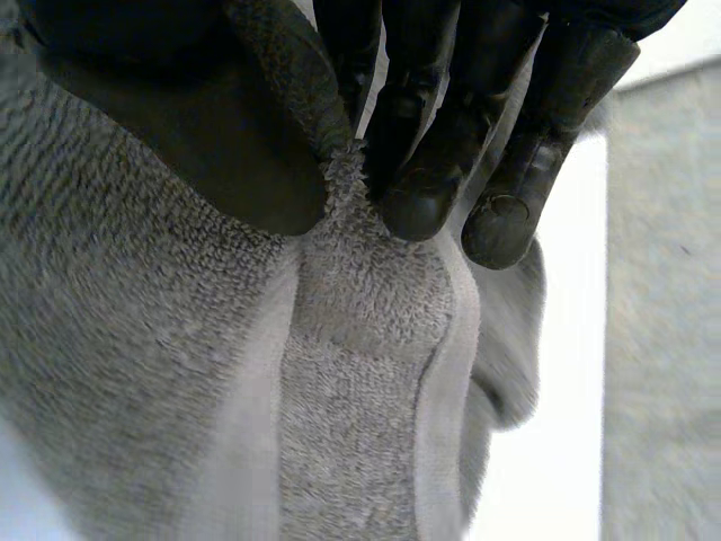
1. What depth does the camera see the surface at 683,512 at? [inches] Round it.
19 inches
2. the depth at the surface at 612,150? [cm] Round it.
76 centimeters
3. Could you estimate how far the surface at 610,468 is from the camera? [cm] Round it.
53 centimeters
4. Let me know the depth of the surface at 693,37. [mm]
706 millimeters
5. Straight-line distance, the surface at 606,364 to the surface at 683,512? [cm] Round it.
18 centimeters
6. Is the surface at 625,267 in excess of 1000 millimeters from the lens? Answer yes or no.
no
